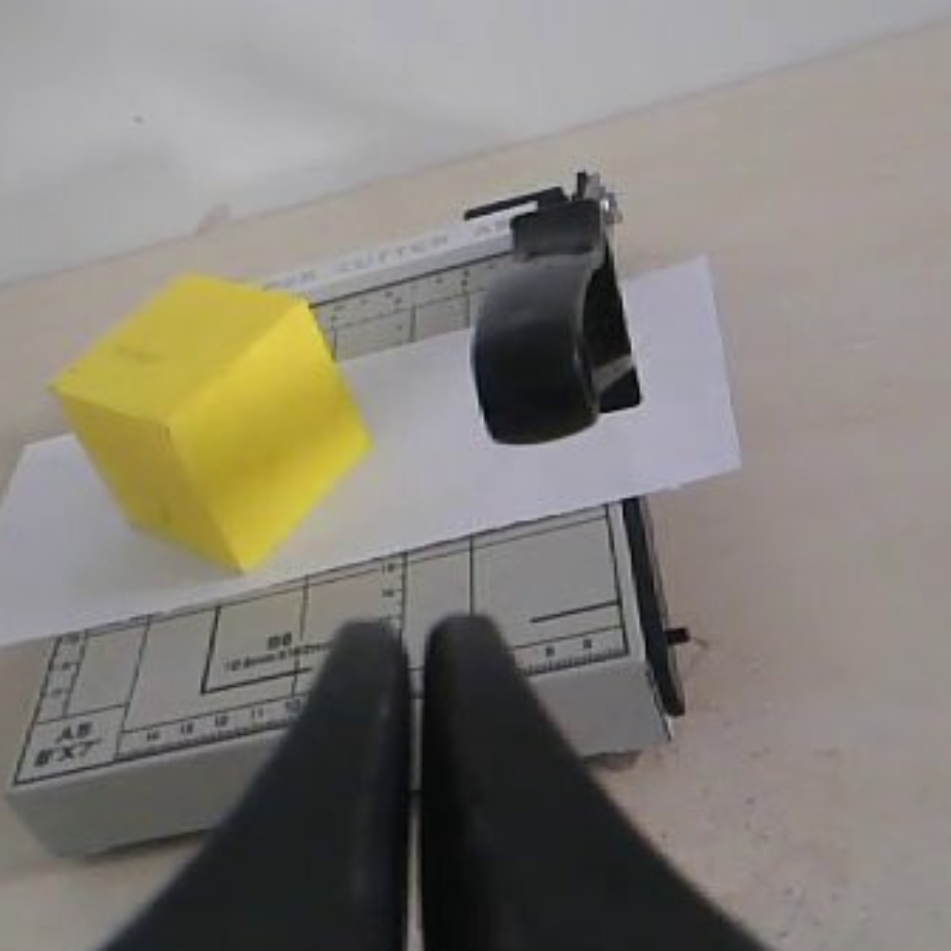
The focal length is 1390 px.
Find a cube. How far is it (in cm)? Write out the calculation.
Pixel: (213, 417)
Opposite edges: (139, 311), (300, 516)
Size in the image = √((300 − 139)² + (516 − 311)²) = 261 px
Actual size ≈ 8.1 cm
Depth = focal length × actual size / size in the image = 1390 × 8.1 / 261 = 43.1 cm
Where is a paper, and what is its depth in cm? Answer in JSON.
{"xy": [63, 567], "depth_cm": 44.6}
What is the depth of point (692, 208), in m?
0.565
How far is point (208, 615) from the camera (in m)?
0.406
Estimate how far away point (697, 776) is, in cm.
35.5
